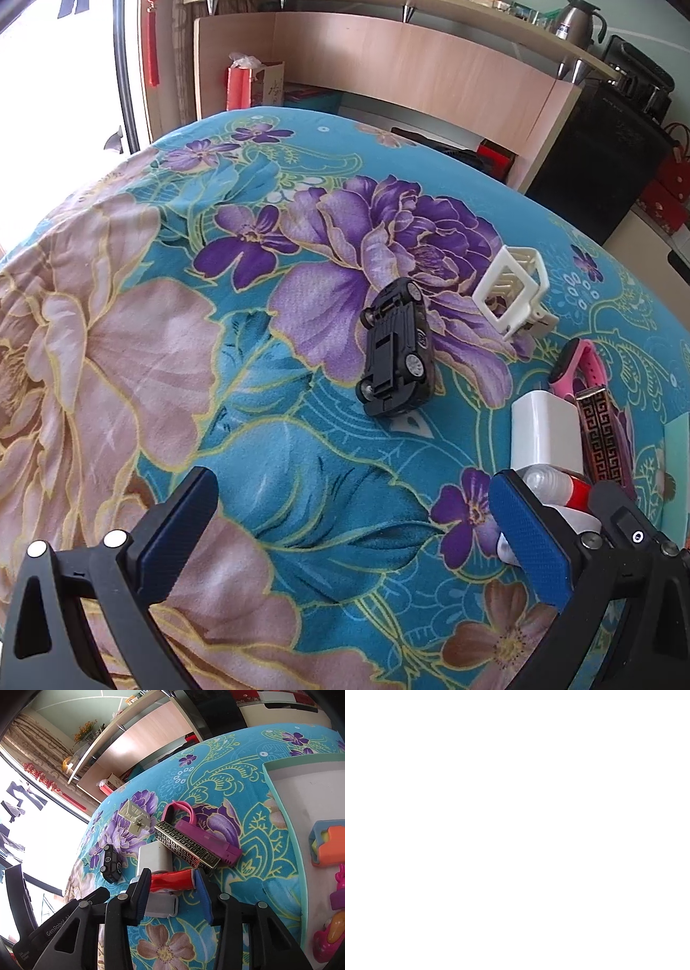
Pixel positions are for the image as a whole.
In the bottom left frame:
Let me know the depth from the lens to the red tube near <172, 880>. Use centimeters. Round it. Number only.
12
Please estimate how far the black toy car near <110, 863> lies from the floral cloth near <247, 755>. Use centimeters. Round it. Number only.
29
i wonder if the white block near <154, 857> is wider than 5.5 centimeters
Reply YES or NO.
NO
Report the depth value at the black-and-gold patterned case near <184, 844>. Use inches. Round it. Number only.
5
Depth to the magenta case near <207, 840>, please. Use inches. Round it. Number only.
5
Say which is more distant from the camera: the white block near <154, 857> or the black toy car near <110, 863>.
black toy car
